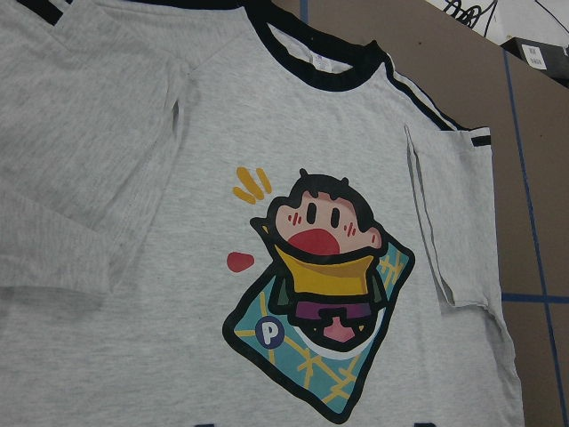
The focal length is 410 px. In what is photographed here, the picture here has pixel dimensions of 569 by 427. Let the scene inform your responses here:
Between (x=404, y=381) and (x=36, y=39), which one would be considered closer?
(x=36, y=39)

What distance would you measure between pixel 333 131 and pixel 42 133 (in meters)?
0.26

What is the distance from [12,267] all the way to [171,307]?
0.10 m

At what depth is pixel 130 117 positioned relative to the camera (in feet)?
0.99

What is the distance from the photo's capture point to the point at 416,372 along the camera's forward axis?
39.7cm

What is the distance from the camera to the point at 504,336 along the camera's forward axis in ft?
1.55

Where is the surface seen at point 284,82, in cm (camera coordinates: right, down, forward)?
(0.0, -12.7, 39.2)

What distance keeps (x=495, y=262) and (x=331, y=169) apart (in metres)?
0.24

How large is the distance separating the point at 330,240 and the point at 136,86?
0.674 feet

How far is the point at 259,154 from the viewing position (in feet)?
1.17

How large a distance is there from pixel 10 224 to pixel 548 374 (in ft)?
1.98

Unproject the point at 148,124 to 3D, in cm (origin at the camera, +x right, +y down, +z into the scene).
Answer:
(-10.2, -6.8, 30.8)

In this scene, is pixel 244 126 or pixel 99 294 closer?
pixel 99 294

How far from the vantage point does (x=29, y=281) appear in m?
0.23

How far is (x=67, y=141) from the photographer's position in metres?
0.28

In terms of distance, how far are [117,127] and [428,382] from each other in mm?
358

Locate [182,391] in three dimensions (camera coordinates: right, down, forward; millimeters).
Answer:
(-69, 118, 277)

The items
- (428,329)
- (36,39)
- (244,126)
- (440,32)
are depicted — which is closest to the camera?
(36,39)

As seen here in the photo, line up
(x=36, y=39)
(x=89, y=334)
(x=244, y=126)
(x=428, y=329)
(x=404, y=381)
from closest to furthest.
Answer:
1. (x=89, y=334)
2. (x=36, y=39)
3. (x=244, y=126)
4. (x=404, y=381)
5. (x=428, y=329)

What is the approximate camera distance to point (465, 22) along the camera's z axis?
70.5 cm

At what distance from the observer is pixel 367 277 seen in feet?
1.29

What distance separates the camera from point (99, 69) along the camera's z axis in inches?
11.76
